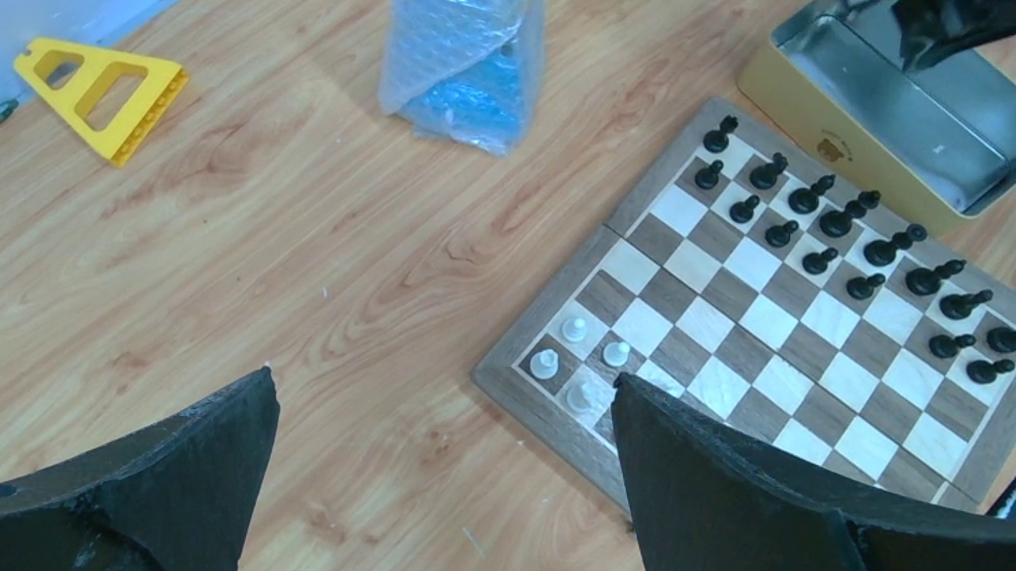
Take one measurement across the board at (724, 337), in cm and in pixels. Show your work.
Real size ≈ 28.9 cm
Endpoints: (584, 244), (978, 505)
Size in the image = √((978 − 584)² + (505 − 244)²) = 473 px
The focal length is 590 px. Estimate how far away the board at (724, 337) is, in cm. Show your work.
Depth = focal length × real size ÷ size in the image = 590 × 28.9 ÷ 473 = 36.0 cm
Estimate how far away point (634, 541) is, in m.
0.38
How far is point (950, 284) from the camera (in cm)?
39.7
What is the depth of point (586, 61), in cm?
48.1
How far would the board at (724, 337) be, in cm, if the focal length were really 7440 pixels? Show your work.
Depth = focal length × real size ÷ size in the image = 7440 × 28.9 ÷ 473 = 454.6 cm
